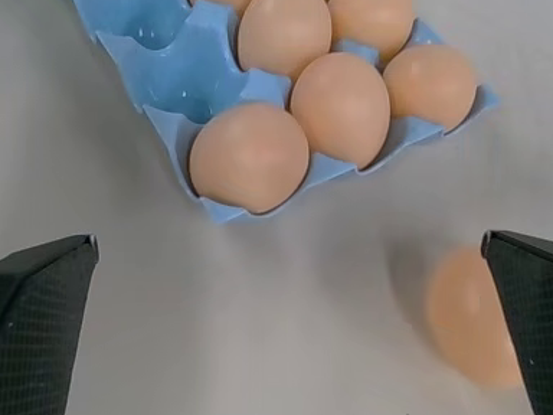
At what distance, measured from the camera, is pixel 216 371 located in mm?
192

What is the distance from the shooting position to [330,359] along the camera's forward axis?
0.20m

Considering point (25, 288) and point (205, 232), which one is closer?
point (25, 288)

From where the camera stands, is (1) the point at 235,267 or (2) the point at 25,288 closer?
(2) the point at 25,288

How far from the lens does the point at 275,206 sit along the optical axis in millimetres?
208

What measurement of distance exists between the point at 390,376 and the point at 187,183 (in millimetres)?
101

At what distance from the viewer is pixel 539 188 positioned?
259 mm

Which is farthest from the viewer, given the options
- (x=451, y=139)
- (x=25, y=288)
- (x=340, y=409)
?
(x=451, y=139)

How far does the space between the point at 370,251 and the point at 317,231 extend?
0.02m

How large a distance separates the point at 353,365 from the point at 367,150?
0.272 feet

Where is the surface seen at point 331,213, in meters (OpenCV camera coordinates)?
(0.023, 0.003, 0.240)

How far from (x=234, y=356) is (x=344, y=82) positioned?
0.11 m

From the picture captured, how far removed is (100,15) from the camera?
0.27m

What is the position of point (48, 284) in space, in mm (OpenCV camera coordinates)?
(-32, 11, 79)

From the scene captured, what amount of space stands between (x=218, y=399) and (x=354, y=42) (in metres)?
0.16

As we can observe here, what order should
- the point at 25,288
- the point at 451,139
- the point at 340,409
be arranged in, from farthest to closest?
the point at 451,139, the point at 340,409, the point at 25,288

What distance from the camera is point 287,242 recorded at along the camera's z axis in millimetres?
229

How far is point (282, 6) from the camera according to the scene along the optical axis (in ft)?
0.81

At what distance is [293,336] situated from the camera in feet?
0.67

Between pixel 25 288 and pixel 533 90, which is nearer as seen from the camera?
pixel 25 288

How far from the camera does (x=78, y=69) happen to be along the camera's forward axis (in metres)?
0.28

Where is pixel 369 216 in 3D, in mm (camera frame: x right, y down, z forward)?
(39, 4, 241)

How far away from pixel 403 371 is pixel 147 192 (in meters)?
0.12
